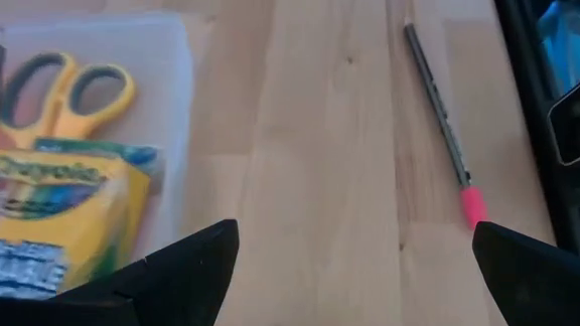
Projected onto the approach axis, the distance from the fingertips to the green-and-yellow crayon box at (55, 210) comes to 4 cm.
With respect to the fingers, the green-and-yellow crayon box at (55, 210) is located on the left.
